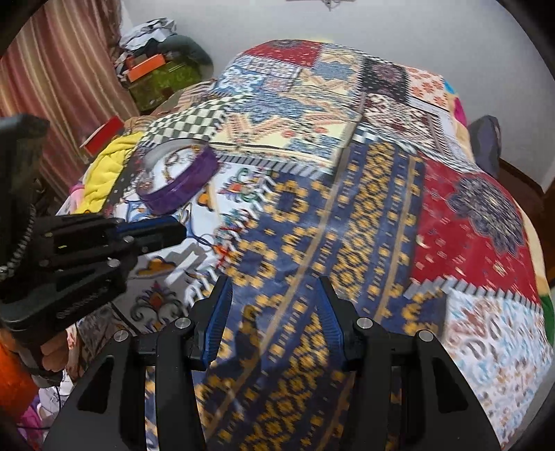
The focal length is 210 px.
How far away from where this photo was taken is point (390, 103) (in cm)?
39.8

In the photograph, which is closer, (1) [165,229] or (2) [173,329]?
(2) [173,329]

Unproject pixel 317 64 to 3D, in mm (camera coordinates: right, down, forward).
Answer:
(142, -496, 491)

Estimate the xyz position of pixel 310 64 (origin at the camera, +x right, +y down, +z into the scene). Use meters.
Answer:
(0.121, -0.492, 0.494)

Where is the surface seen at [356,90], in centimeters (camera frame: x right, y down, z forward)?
(22.2, -35.7, 43.4)

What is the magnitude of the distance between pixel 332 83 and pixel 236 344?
59.0 cm

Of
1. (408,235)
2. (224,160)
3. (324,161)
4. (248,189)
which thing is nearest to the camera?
(408,235)

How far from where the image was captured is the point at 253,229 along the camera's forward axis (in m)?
0.193

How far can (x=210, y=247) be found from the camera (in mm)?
189

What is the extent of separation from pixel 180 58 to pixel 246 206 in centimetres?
167.7

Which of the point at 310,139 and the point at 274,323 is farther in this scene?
the point at 310,139

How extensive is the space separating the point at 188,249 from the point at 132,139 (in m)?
0.475

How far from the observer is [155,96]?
120.7 cm

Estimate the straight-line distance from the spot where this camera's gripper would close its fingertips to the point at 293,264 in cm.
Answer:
4.4

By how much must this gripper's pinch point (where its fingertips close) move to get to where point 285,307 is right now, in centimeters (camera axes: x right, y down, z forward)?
(1.0, 2.1, 2.0)

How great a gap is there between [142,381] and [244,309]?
0.347ft

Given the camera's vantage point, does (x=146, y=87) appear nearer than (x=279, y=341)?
No

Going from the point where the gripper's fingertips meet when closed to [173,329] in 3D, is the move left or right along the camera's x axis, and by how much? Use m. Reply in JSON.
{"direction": "left", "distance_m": 0.036}

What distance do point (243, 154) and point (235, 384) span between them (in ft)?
0.742

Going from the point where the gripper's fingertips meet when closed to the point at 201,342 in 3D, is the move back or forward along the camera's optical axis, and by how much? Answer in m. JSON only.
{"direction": "back", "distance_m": 0.066}

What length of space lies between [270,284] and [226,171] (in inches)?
5.71

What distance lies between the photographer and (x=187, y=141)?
0.241m

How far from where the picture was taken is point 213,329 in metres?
0.072

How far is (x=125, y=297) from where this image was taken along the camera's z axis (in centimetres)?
15.4

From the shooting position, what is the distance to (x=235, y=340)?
0.451ft

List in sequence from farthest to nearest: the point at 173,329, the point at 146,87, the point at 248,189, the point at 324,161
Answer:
the point at 146,87 > the point at 248,189 > the point at 324,161 > the point at 173,329

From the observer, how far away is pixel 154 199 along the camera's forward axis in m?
0.202
